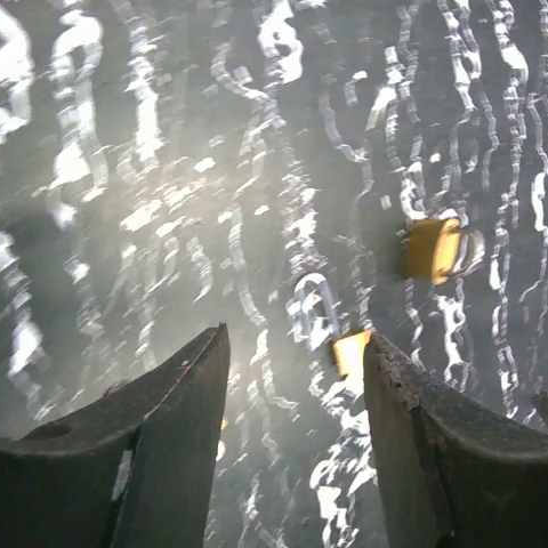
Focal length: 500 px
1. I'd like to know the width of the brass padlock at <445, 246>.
roughly 4.5 centimeters
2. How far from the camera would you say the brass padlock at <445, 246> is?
roughly 36.3 centimeters
